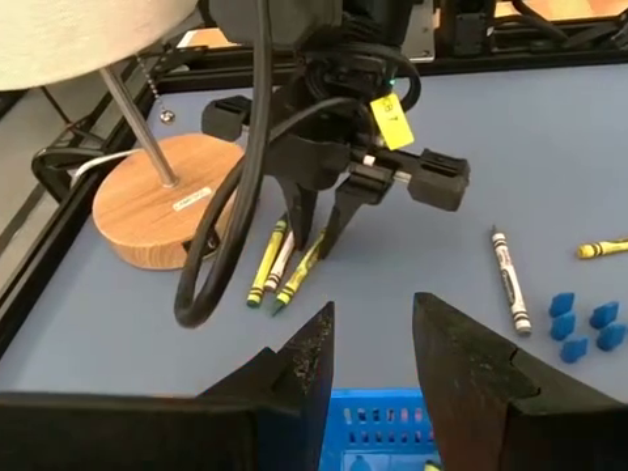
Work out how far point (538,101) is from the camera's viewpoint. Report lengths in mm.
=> 401 mm.
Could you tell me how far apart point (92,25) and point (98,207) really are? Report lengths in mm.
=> 187 mm.
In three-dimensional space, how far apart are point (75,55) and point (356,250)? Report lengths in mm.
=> 215 mm.
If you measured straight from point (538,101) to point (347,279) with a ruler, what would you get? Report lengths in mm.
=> 266 mm.
